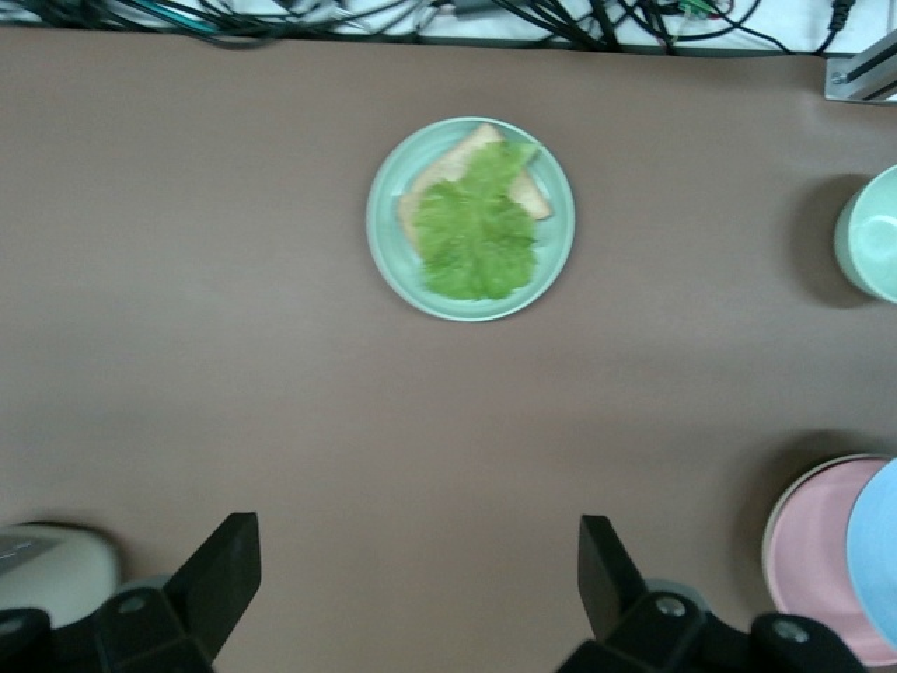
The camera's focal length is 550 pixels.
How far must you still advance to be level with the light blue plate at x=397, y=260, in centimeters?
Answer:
The forward offset of the light blue plate at x=397, y=260 from the gripper's fingertips along the approach axis is 38.5 centimeters.
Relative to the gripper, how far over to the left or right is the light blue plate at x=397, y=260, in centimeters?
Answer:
The lateral move that lines the hand up with the light blue plate at x=397, y=260 is 4.5 centimeters to the left.
